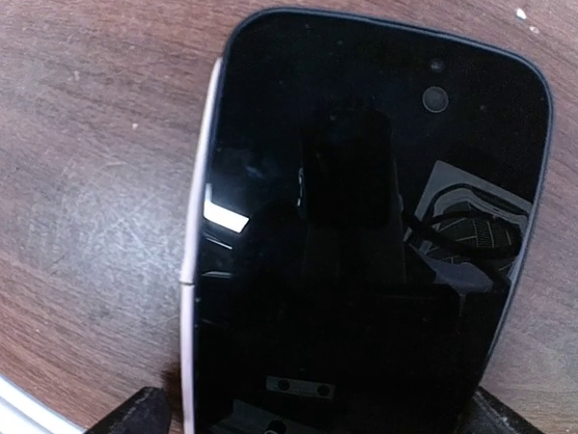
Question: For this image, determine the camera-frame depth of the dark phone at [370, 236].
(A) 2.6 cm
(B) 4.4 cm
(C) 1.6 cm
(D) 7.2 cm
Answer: D

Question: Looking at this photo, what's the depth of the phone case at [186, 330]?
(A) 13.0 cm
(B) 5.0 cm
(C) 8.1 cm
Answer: C

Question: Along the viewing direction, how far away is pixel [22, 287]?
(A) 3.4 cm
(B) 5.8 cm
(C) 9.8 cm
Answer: C

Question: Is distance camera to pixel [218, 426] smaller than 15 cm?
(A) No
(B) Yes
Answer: B

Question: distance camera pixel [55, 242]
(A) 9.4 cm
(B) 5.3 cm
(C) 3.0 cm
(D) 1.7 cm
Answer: A

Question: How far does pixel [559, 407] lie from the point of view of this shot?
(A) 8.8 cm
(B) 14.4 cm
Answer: A

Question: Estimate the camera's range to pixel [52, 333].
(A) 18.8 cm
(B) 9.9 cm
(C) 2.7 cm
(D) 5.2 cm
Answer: B

